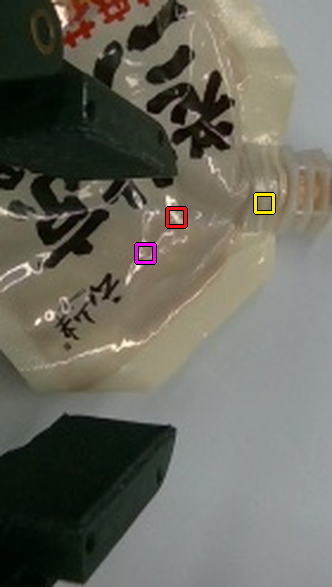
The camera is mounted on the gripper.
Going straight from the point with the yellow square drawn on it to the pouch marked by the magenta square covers 33 mm.
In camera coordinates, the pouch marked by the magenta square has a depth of 117 mm.
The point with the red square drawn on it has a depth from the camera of 119 mm.
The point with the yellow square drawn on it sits 127 mm from the camera.
